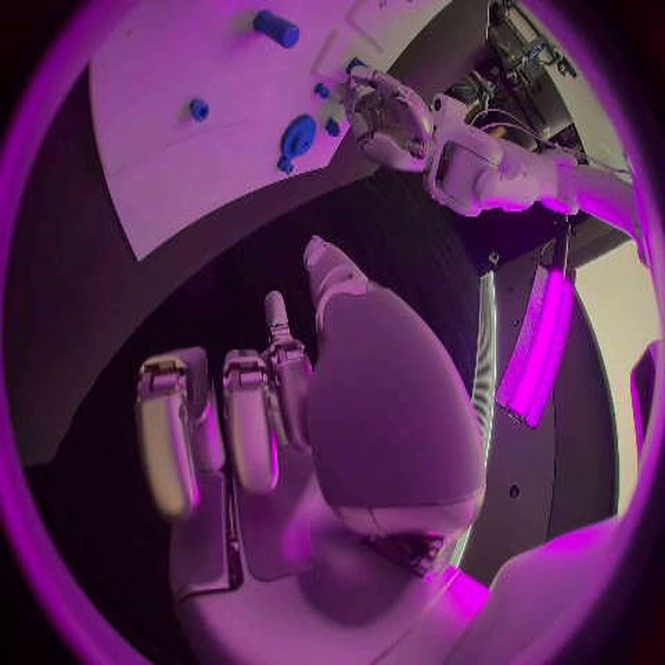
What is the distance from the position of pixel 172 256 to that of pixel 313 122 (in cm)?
26.0

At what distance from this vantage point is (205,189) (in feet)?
0.572

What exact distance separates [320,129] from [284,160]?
3.20 inches

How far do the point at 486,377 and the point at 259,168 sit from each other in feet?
6.399

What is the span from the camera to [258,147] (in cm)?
18.7

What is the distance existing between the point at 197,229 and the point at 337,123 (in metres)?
0.266

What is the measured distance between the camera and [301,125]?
0.194 meters

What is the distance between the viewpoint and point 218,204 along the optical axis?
0.701 ft

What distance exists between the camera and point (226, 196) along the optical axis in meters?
0.216

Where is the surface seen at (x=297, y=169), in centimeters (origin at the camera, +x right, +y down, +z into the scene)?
(-5.7, -24.7, 30.1)

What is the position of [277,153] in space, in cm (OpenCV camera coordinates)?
(-7.4, -21.4, 22.4)

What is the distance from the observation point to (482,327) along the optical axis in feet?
5.216

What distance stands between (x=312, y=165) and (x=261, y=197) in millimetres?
121

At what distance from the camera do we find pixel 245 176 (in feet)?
0.709

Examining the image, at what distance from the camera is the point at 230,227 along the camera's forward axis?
11.76 inches

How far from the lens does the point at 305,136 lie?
8.34 inches

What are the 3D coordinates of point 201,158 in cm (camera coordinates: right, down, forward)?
(-13.2, -14.6, 13.6)

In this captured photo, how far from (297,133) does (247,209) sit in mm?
147
